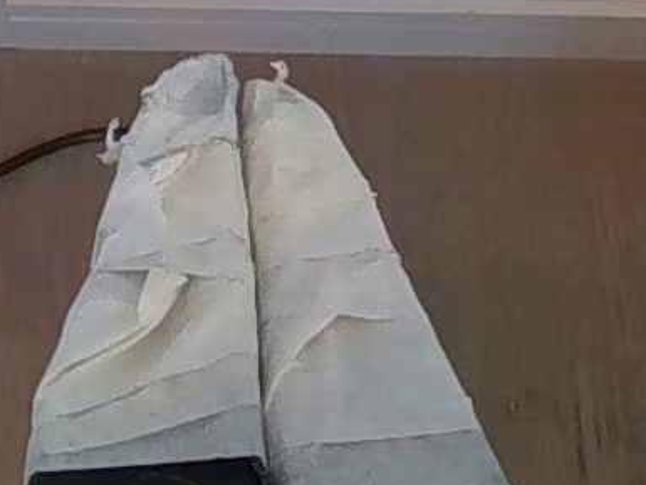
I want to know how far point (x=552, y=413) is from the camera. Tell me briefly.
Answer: Seen from the camera, point (x=552, y=413) lies at a depth of 0.745 m.
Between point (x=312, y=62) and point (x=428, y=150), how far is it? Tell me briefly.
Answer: A string stretched from point (x=428, y=150) to point (x=312, y=62) would measure 0.105 m.
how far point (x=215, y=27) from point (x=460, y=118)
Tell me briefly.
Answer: The real-world distance between point (x=215, y=27) and point (x=460, y=118) is approximately 0.188 m.
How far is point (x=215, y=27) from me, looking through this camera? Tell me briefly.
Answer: From where the picture was taken, point (x=215, y=27) is about 0.782 m away.
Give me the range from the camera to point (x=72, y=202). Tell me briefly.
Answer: The distance from the camera to point (x=72, y=202) is 0.751 m.
